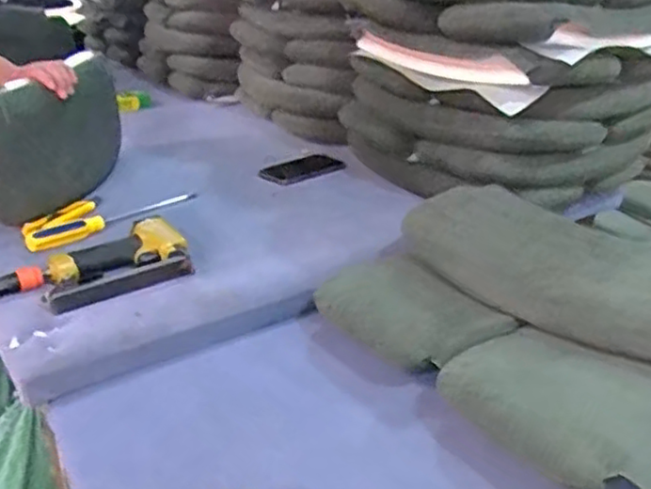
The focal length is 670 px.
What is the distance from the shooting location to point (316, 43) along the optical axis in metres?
1.332

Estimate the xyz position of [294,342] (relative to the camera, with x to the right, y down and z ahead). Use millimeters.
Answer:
(-37, 118, 810)

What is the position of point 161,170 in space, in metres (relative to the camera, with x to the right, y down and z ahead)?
(-0.309, -0.139, 1.267)

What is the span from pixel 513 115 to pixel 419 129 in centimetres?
21.3

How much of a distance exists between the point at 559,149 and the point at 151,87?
1113 millimetres

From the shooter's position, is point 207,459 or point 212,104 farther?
point 212,104

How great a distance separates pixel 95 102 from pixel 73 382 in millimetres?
518

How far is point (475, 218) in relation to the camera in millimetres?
861

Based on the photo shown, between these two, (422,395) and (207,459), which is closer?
(207,459)

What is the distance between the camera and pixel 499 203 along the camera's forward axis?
93.0cm

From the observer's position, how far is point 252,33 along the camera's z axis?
5.135 ft

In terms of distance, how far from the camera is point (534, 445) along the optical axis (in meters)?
0.581

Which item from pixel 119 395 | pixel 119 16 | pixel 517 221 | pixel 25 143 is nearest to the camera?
pixel 119 395

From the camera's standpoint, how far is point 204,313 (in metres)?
0.819

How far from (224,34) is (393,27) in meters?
0.632

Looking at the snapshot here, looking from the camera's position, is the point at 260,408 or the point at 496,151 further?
the point at 496,151

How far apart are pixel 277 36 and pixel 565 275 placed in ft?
3.015

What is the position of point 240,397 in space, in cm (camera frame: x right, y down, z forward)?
(-9.1, 16.3, 71.8)

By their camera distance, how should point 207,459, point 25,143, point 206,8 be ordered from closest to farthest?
point 207,459
point 25,143
point 206,8

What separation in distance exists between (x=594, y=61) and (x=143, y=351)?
70.8 centimetres

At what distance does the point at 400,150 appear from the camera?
1199 millimetres

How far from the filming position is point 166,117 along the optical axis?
5.255ft

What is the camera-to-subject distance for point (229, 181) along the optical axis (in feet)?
4.003
